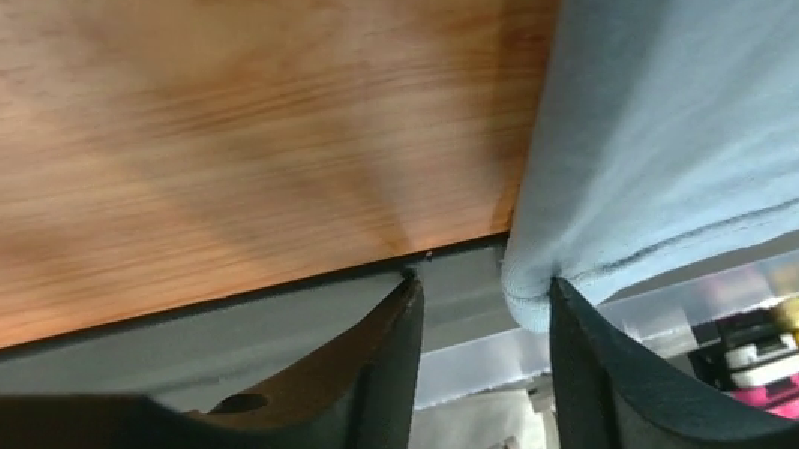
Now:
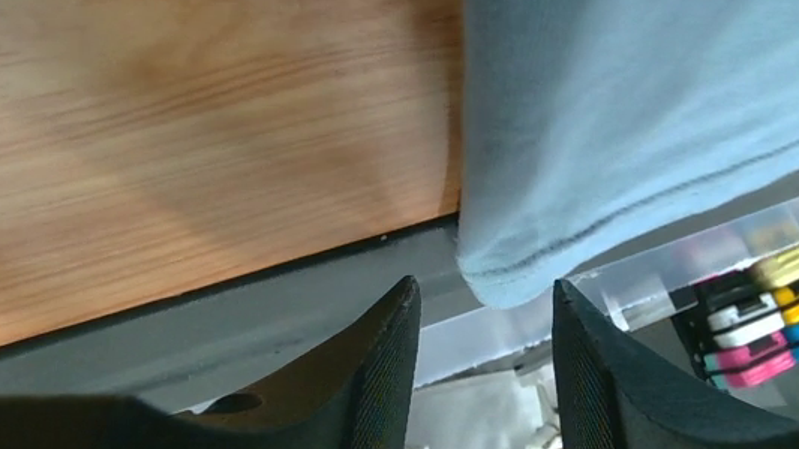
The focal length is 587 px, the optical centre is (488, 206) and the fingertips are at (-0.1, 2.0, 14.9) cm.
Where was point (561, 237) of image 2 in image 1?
[605, 262]
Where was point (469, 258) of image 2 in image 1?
[513, 277]
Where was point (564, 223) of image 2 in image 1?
[610, 249]
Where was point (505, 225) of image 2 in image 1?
[554, 247]
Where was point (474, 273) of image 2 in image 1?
[514, 295]
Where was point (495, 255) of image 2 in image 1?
[537, 278]
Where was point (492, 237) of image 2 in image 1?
[539, 258]
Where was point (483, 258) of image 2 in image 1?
[527, 278]
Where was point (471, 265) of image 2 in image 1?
[514, 285]
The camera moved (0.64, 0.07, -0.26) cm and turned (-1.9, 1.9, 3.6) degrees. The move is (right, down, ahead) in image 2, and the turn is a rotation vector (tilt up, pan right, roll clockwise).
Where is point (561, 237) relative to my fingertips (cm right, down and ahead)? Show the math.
Same point in image 1: (605, 262)
Lens distortion: small
With the camera's turn undone = (605, 262) rotated by (1.9, -1.9, -3.6) degrees = (587, 235)
Disparity in x = 587 - 561 = 26 px
Pixels from centre = 587 - 488 = 99 px
Depth = (focal length · move right - pixels from centre · move ahead) / disparity = (587 · 0.64 - 99 · (-0.26)) / 26 = (375.68 - (-25.74)) / 26 = 401.42 / 26 = 15.4 cm
Right of the camera = (x - centre x) · depth / focal length = (561 - 488) · 15.4 / 587 = 1.9 cm
Down from the camera = (y - centre y) · depth / focal length = (237 - 206) · 15.4 / 587 = 0.8 cm
Offset = (right, down, depth) - fingertips = (1.9, 0.8, 15.4) - (-0.1, 2.0, 14.9) = (2.0, -1.2, 0.5) cm
If I closed now, would that point be between the fingertips? maybe
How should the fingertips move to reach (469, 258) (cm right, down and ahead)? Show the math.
Same point in image 1: (513, 277)
Lens distortion: small
With the camera's turn undone = (513, 277) rotated by (1.9, -1.9, -3.6) degrees = (497, 256)
Disparity in x = 497 - 469 = 28 px
Pixels from centre = 497 - 488 = 9 px
Depth = (focal length · move right - pixels from centre · move ahead) / disparity = (587 · 0.64 - 9 · (-0.26)) / 28 = (375.68 - (-2.34)) / 28 = 378.02 / 28 = 13.5 cm
Right of the camera = (x - centre x) · depth / focal length = (469 - 488) · 13.5 / 587 = -0.4 cm
Down from the camera = (y - centre y) · depth / focal length = (258 - 206) · 13.5 / 587 = 1.2 cm
Offset = (right, down, depth) - fingertips = (-0.4, 1.2, 13.5) - (-0.1, 2.0, 14.9) = (-0.3, -0.8, -1.4) cm
If I closed now, would that point be between the fingertips? maybe
